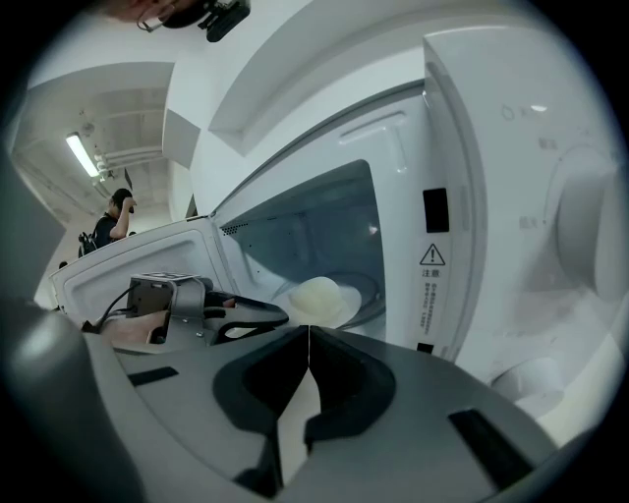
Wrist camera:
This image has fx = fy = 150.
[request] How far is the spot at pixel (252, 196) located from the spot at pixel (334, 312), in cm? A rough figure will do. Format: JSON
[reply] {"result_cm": 19}
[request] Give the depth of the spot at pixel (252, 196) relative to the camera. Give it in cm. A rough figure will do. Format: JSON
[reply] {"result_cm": 15}
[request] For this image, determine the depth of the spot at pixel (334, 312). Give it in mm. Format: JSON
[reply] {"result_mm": 208}
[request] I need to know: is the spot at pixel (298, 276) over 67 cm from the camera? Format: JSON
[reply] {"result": false}
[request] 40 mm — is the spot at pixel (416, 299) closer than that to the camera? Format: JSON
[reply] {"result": false}
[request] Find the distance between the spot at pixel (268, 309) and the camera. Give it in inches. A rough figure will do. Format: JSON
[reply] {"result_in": 7}
